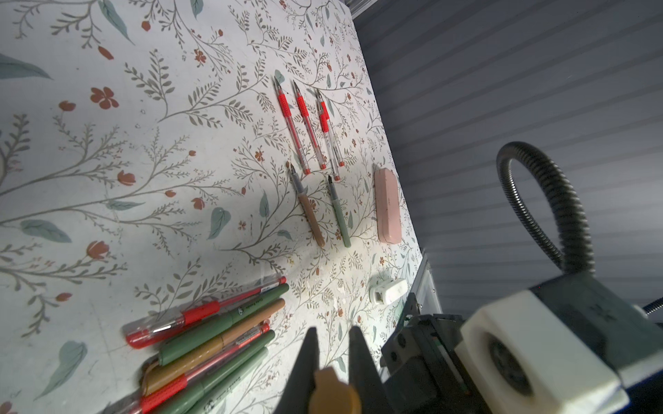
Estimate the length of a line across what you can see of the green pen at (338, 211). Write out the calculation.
Real size ≈ 12.1 cm
Opposite edges: (328, 176), (348, 247)
Size in pixels = √((348 - 328)² + (247 - 176)²) = 74 px
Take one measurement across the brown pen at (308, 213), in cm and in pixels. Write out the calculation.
Real size ≈ 12.6 cm
Opposite edges: (288, 162), (322, 246)
Size in pixels = √((322 - 288)² + (246 - 162)²) = 91 px
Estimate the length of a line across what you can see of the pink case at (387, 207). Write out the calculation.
Real size ≈ 16.6 cm
Opposite edges: (385, 168), (390, 243)
Size in pixels = √((390 - 385)² + (243 - 168)²) = 75 px
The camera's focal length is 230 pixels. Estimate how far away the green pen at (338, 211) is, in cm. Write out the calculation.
Distance from the camera = focal length · real size / size in pixels = 230 · 12.1 / 74 = 37.6 cm
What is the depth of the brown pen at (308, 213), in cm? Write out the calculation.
Distance from the camera = focal length · real size / size in pixels = 230 · 12.6 / 91 = 31.8 cm
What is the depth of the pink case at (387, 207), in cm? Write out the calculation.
Distance from the camera = focal length · real size / size in pixels = 230 · 16.6 / 75 = 50.9 cm
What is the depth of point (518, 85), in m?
0.55
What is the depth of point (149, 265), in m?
0.18
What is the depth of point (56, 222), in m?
0.15
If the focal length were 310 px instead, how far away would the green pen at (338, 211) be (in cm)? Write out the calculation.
Distance from the camera = focal length · real size / size in pixels = 310 · 12.1 / 74 = 50.7 cm
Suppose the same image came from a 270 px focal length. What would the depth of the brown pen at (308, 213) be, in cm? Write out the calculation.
Distance from the camera = focal length · real size / size in pixels = 270 · 12.6 / 91 = 37.4 cm
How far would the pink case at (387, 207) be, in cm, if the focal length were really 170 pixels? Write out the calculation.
Distance from the camera = focal length · real size / size in pixels = 170 · 16.6 / 75 = 37.6 cm
